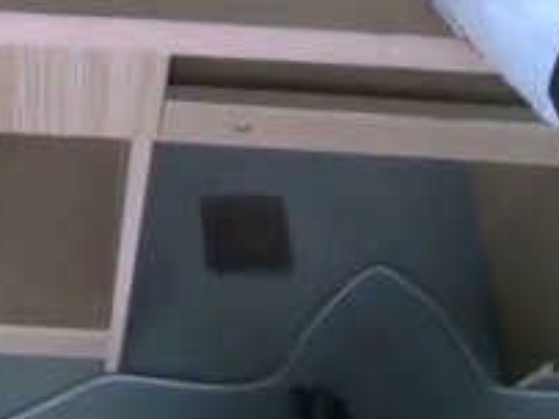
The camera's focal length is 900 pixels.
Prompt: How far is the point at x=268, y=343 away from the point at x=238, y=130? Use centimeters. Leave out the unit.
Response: 66.1

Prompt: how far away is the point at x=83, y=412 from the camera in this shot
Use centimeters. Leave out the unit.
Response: 118.6

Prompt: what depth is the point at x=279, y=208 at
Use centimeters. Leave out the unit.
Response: 133.9

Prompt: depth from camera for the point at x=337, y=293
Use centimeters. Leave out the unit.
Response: 129.9

